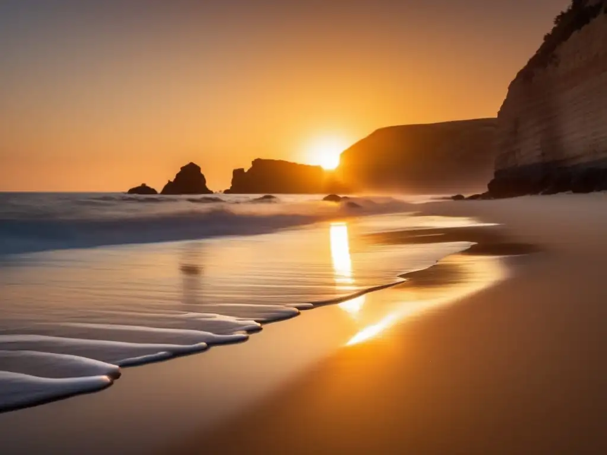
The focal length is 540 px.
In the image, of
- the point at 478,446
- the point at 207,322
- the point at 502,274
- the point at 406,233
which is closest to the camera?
the point at 478,446

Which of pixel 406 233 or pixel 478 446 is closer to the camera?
pixel 478 446

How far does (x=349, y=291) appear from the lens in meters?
4.52

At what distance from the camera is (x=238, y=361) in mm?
2623

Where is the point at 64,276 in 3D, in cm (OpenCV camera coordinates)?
(-255, 52, 575)

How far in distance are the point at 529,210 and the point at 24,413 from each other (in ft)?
58.2

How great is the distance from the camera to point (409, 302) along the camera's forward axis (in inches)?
157

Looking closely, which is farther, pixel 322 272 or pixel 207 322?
pixel 322 272

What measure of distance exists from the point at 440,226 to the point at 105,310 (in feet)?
37.4

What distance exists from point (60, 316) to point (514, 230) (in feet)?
30.8

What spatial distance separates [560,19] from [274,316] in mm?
34646

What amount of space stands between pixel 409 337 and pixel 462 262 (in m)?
3.53

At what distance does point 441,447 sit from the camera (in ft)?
5.39

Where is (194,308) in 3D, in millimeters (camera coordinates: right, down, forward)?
(-777, 583, 3842)

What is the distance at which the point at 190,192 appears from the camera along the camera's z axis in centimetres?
7712

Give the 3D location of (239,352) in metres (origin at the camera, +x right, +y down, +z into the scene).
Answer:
(-0.33, 0.65, 2.79)

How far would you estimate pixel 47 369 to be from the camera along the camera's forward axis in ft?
8.16

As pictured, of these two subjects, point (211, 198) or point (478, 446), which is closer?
point (478, 446)

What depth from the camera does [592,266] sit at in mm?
5117

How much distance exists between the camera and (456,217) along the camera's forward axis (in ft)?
61.0

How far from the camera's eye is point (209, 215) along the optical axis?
22266 mm

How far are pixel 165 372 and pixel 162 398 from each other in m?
0.37

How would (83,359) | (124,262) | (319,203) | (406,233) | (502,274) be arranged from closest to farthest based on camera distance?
(83,359)
(502,274)
(124,262)
(406,233)
(319,203)
